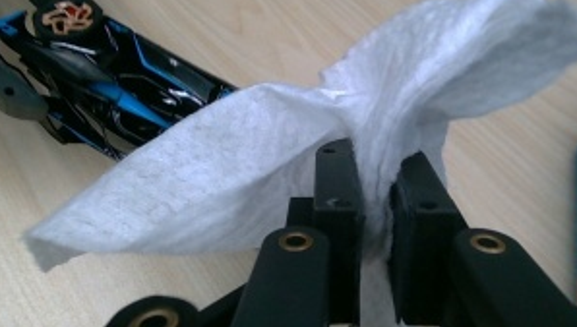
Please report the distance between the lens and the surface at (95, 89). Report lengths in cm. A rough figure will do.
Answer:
About 15cm.
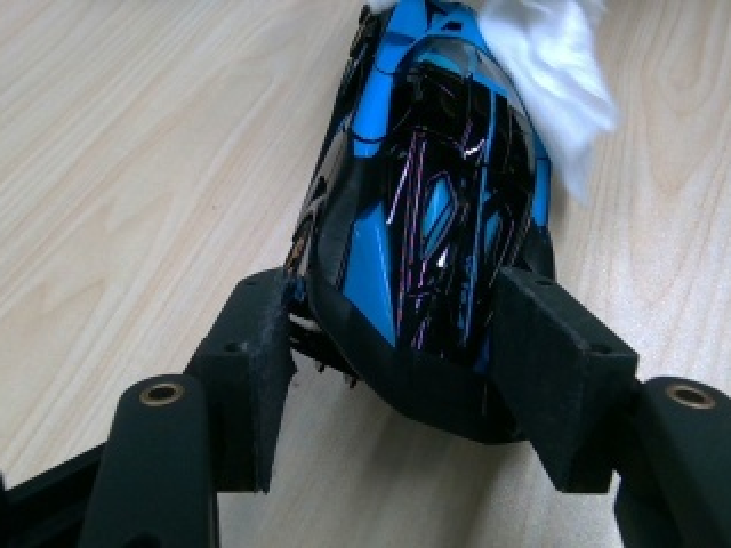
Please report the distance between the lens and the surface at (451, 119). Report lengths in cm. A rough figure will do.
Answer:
About 11cm.
